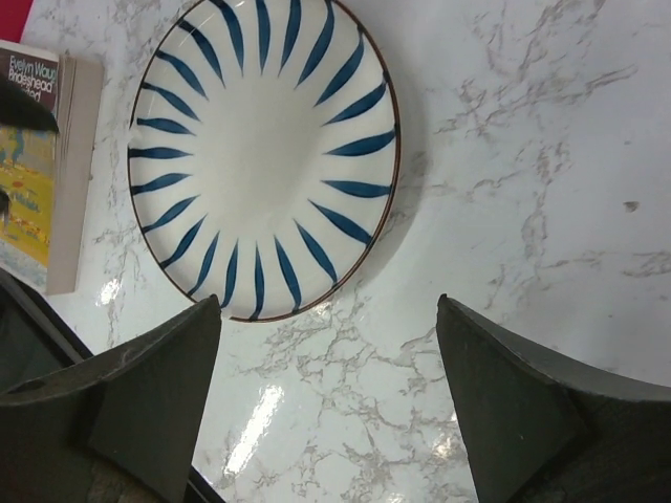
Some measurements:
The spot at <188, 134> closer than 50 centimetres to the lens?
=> Yes.
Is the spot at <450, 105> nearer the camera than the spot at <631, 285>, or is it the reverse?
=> The spot at <631, 285>.
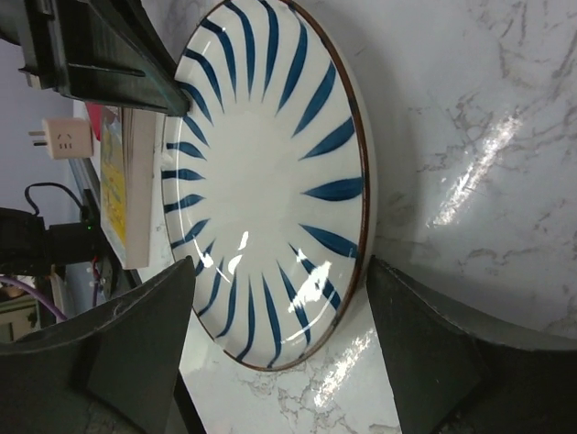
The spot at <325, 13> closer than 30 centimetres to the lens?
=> Yes.
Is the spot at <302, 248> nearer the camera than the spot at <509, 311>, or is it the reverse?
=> The spot at <509, 311>.
